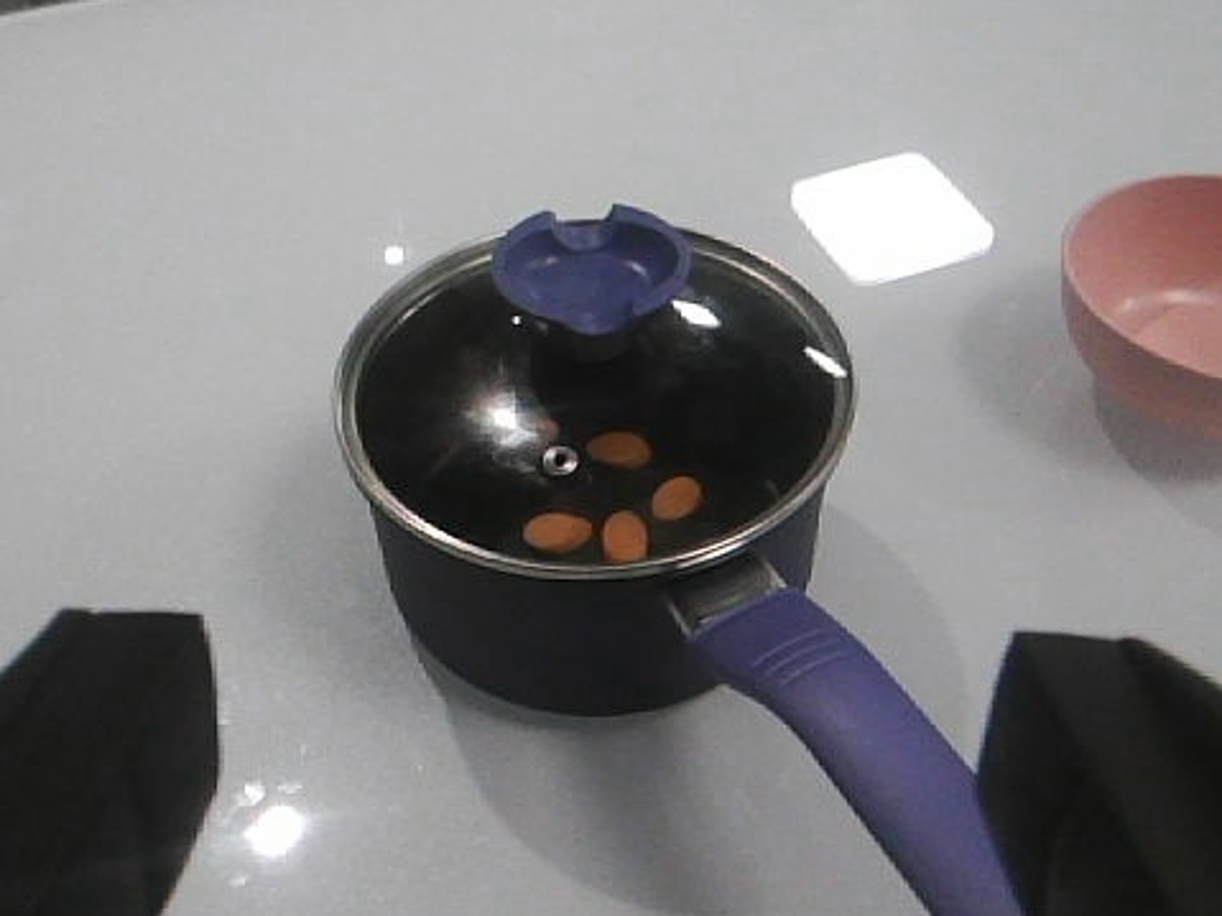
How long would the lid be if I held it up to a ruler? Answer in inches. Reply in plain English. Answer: 7in, roughly.
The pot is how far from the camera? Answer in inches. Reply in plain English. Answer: About 15in from the camera.
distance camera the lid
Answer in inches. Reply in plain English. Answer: About 16in.
